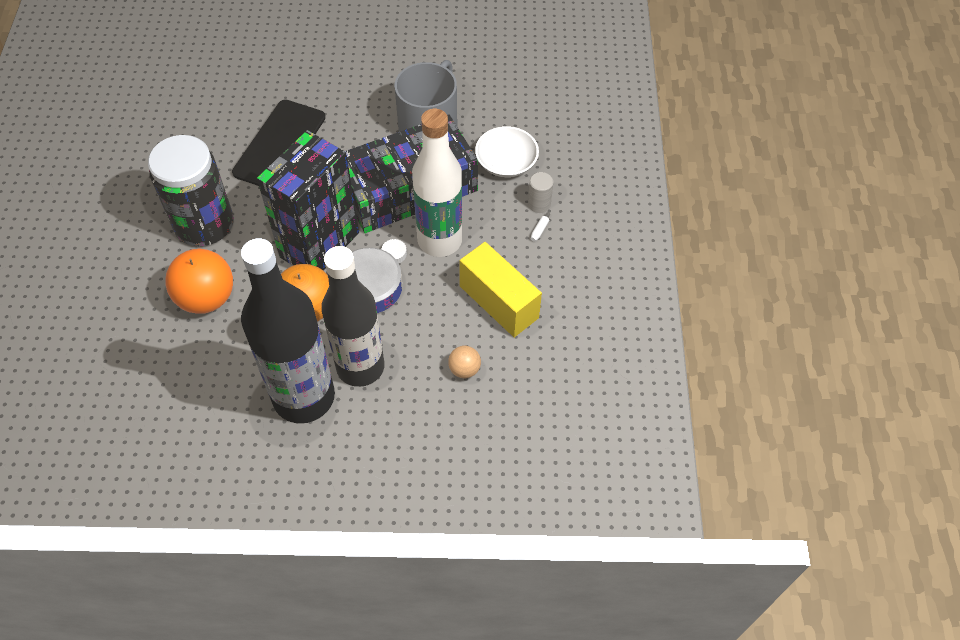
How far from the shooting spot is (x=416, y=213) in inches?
48.68

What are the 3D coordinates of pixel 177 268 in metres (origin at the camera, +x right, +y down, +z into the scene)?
(-0.368, -0.063, 1.187)

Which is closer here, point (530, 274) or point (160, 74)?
point (530, 274)

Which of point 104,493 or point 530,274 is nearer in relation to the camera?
point 104,493

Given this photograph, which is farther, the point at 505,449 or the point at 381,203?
the point at 381,203

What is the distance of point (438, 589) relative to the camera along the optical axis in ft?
2.790

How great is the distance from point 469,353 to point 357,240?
24.8cm

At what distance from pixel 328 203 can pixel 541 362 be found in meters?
0.326

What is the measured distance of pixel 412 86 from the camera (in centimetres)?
137.9

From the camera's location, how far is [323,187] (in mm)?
1163

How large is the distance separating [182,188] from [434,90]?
39.7 centimetres

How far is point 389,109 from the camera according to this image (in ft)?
4.664

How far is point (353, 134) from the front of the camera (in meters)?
1.396

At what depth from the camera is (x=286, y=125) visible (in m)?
1.393

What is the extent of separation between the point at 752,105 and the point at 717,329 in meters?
0.717

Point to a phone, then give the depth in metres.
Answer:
(276, 138), 1.380 metres

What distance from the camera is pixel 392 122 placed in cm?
140.9

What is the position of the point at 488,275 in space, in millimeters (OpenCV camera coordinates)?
(10, -55, 1199)

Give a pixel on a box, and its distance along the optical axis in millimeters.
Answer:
[309,200], 1151 millimeters
